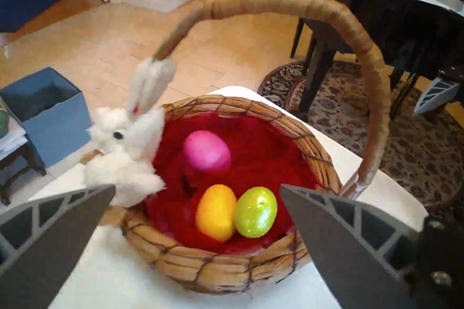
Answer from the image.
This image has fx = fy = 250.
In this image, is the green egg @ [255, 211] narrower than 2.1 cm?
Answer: No.
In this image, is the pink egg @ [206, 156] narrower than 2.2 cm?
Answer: No.
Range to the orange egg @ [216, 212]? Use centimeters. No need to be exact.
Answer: 22 cm.
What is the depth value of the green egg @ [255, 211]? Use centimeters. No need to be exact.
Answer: 21 cm.
